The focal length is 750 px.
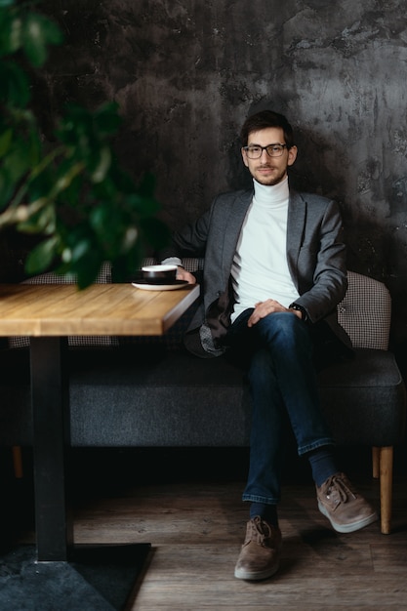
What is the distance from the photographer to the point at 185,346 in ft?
8.98

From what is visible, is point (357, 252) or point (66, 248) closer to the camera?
point (66, 248)

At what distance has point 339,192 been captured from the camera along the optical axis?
3107mm

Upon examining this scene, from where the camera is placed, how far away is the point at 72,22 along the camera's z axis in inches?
122

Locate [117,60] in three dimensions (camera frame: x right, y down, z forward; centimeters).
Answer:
(-35, -101, 310)

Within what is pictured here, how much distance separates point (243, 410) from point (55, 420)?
65 centimetres

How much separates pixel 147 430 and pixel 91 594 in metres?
0.59

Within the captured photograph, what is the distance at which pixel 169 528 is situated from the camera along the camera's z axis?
240cm

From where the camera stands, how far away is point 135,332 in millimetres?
1622

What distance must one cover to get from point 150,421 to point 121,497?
437mm

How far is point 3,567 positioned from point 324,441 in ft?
3.15

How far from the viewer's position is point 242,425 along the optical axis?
2.39m

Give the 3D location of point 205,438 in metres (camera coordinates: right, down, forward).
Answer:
(0.01, 0.42, 2.40)

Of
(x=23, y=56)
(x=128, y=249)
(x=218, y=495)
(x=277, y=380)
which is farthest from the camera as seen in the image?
(x=23, y=56)

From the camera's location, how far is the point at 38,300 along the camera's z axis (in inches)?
79.5

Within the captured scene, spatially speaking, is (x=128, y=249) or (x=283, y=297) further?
(x=283, y=297)

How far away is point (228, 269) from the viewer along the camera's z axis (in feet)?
9.05

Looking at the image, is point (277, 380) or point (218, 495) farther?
point (218, 495)

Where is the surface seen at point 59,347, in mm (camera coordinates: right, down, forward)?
(-378, 111, 1976)

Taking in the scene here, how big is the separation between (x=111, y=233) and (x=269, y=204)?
2.05 m

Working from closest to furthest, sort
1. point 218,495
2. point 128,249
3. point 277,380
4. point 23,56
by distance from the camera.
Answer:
point 128,249 < point 277,380 < point 218,495 < point 23,56

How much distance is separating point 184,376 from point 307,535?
627 mm

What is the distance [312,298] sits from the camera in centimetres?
252
